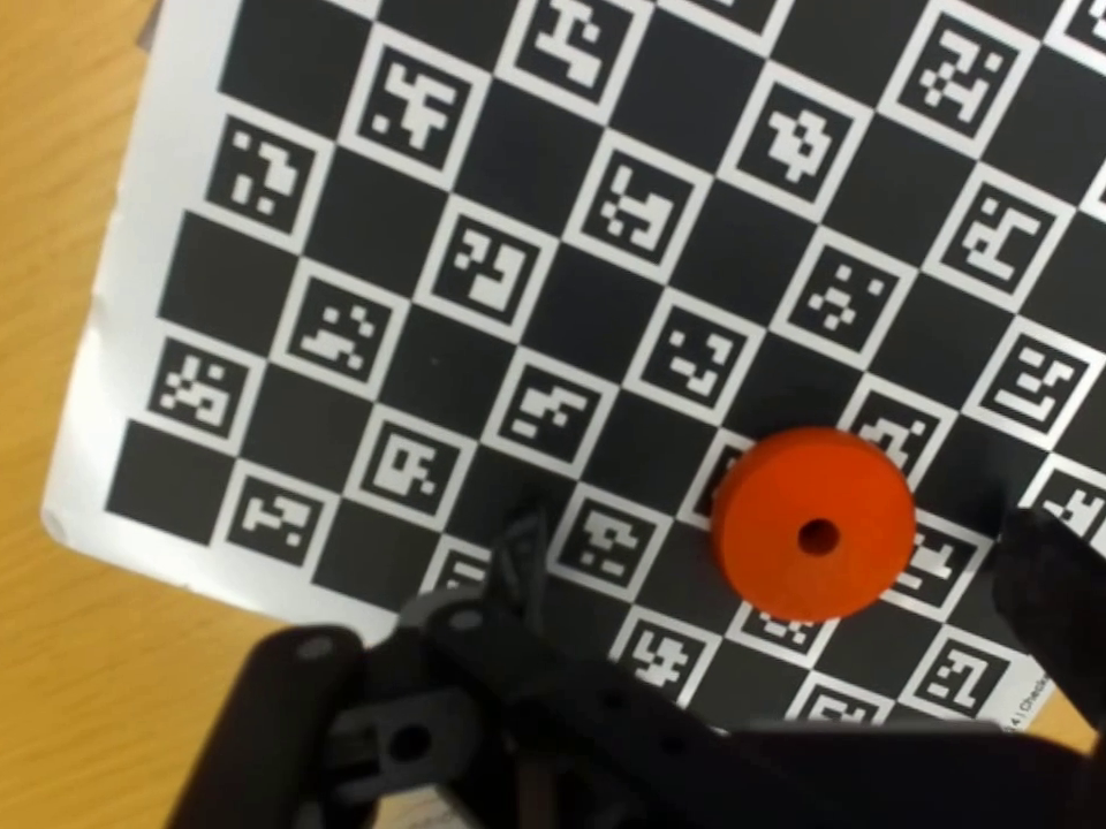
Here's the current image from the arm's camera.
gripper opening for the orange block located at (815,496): 36 mm
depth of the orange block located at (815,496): 150 mm
